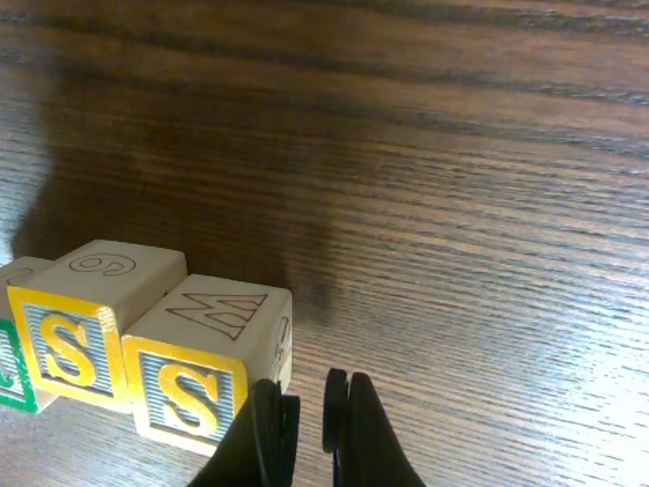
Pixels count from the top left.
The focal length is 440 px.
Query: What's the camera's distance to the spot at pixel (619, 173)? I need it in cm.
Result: Approximately 8.7 centimetres.
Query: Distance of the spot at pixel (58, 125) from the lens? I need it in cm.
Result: Approximately 11.1 centimetres.
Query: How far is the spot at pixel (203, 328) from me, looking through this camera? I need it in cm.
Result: Approximately 9.5 centimetres.
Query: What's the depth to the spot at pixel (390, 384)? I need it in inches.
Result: Approximately 4.6 inches.
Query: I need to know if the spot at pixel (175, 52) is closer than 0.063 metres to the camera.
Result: No.
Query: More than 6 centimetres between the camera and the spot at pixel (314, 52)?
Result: Yes.
